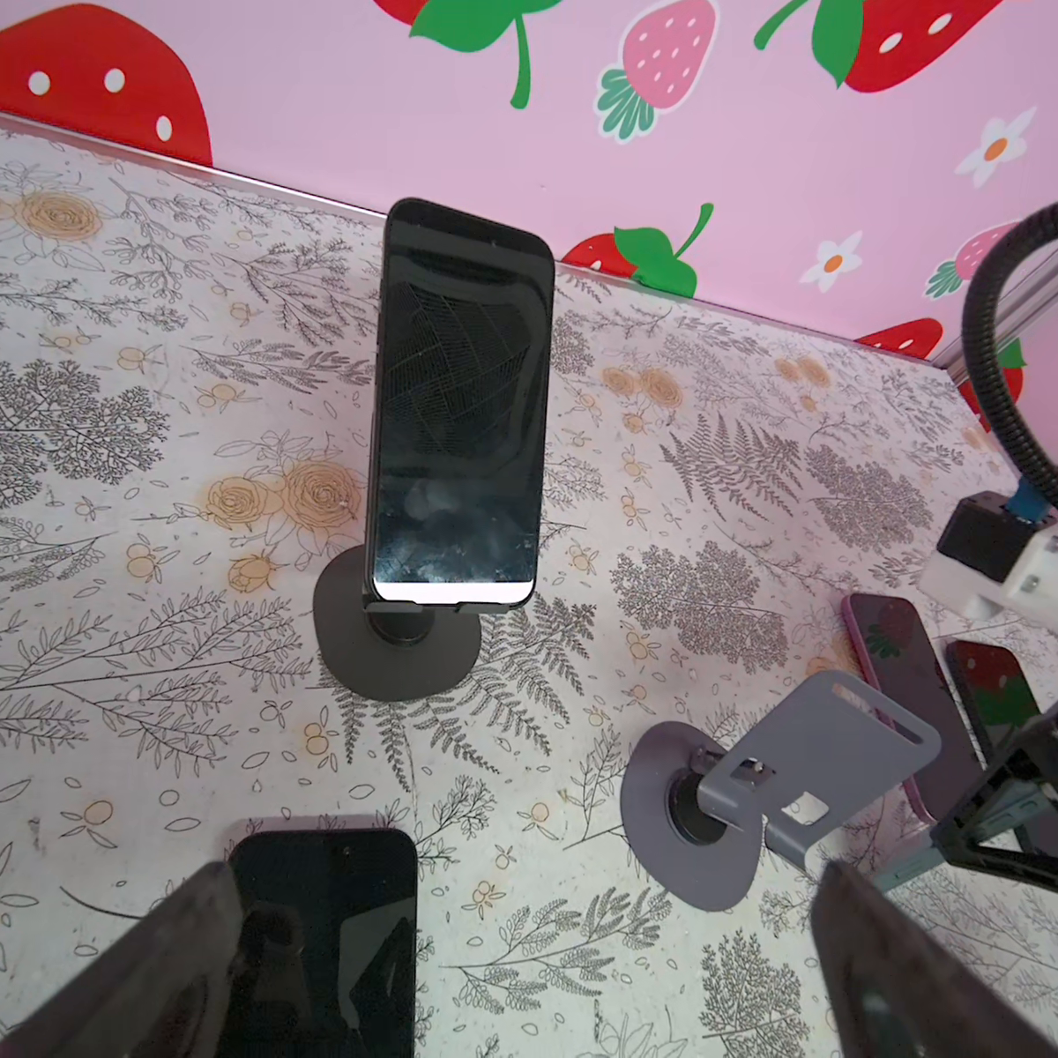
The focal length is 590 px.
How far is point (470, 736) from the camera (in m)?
0.277
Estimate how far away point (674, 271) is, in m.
0.558
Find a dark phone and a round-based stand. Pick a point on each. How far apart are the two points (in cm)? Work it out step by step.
Dark phone: at (885, 629), depth ≈ 40.7 cm
Round-based stand: at (391, 655), depth ≈ 28.0 cm
Gap across the image ≈ 31.0 cm
Depth gap = 40.7 − 28.0 = 12.7 cm
Distance = √(gap across the image² + depth gap²) = √(31.0² + 12.7²) = 33.5 cm
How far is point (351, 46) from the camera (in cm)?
35.5
